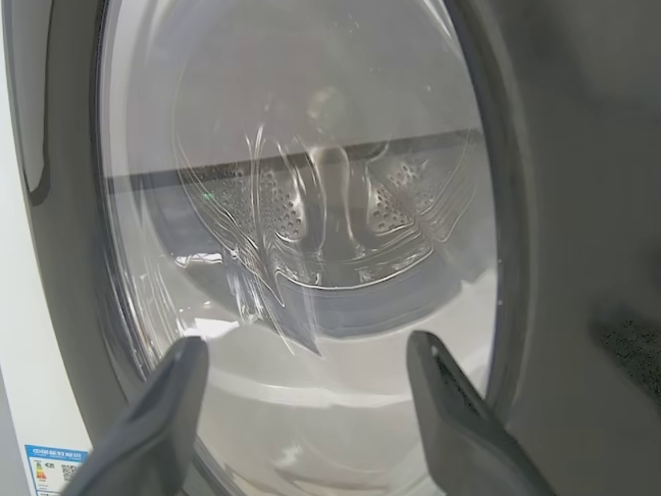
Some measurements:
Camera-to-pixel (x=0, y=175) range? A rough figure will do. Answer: 0.37 m.
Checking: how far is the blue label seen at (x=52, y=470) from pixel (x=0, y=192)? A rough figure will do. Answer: I'd say 0.31 m.
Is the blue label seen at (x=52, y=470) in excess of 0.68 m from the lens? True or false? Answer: False.
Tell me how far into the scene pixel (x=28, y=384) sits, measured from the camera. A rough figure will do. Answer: It's 0.46 m away.
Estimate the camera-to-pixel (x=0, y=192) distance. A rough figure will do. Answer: About 0.38 m from the camera.
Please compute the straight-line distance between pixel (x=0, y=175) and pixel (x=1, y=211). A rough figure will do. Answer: The distance is about 0.03 m.
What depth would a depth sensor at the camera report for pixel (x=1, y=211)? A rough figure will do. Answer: About 0.39 m.
